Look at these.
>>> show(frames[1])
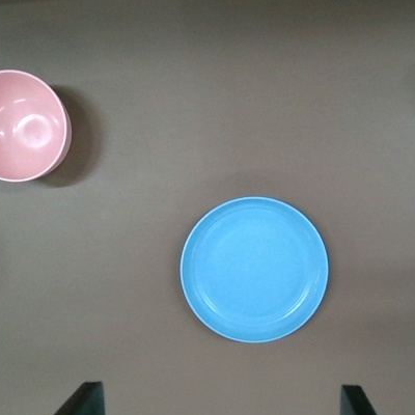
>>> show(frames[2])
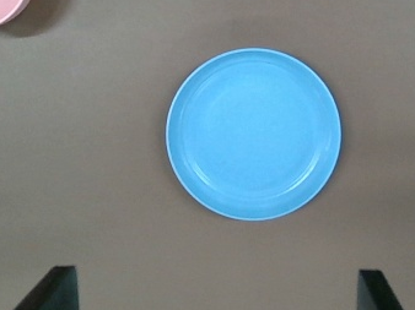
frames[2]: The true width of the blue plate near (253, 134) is 20.1cm.
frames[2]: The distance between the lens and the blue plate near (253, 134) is 55.7cm.
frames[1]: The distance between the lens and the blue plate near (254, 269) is 55.6cm.
